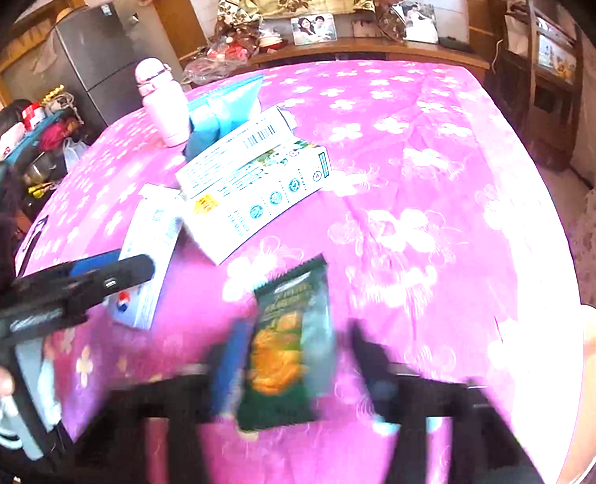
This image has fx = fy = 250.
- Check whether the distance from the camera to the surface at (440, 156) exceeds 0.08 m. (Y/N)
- Y
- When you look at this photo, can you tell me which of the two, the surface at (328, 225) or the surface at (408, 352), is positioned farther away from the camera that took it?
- the surface at (328, 225)
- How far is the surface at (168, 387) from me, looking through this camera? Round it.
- 0.07 m
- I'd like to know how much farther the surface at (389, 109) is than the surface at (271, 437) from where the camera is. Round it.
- 0.18 m
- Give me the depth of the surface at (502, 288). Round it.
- 0.12 m
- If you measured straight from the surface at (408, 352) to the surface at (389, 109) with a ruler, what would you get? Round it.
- 0.30 m
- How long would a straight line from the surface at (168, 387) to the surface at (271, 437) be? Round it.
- 0.07 m
